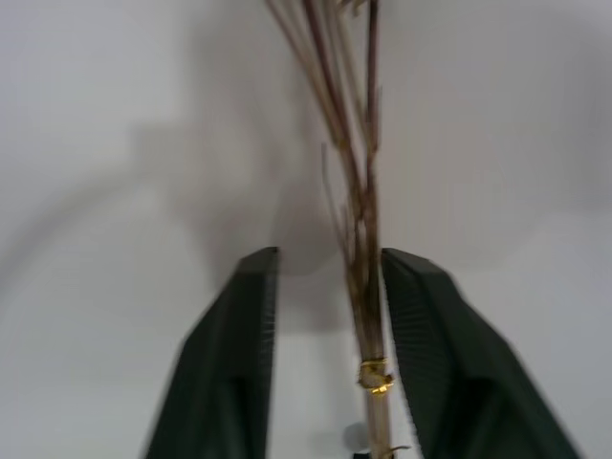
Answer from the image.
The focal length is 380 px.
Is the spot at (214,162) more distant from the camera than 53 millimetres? yep
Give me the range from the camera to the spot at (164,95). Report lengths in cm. 9.6 centimetres
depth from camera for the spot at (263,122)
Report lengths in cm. 9.6 centimetres
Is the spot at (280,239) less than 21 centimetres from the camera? yep
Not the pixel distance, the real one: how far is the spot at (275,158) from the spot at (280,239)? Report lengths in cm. 2.2 centimetres
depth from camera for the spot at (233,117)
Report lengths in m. 0.096 metres
